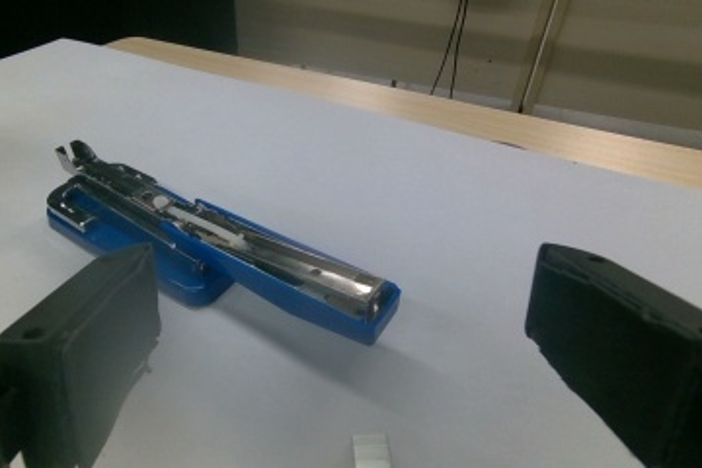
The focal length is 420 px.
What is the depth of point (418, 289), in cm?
20.5
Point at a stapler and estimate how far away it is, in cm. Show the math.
Pixel: (223, 250)
Opposite edges: (191, 305), (233, 213)
Span in the image = sqrt((233 - 191)^2 + (305 - 213)^2) = 101 px
Real span: about 4.8 cm
Depth = focal length * real span / span in the image = 420 * 4.8 / 101 = 20.0 cm
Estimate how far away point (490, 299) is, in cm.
19.8
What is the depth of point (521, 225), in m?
0.24
